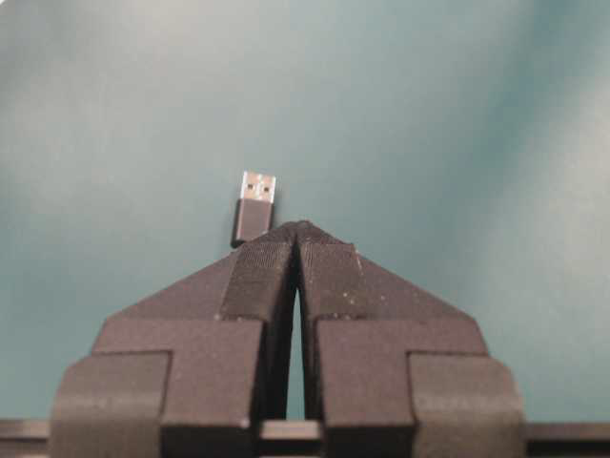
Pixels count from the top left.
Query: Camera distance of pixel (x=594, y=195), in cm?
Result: 24.3 centimetres, roughly.
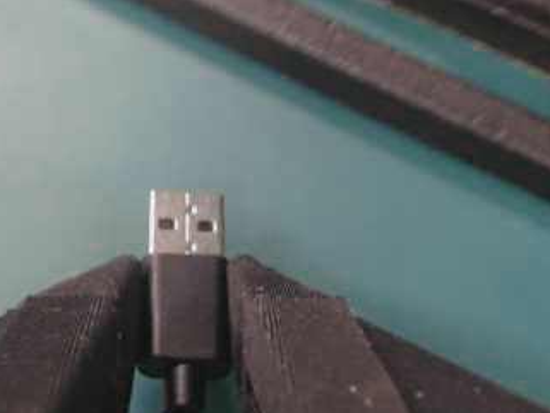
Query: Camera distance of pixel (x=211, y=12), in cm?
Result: 18.5 centimetres, roughly.
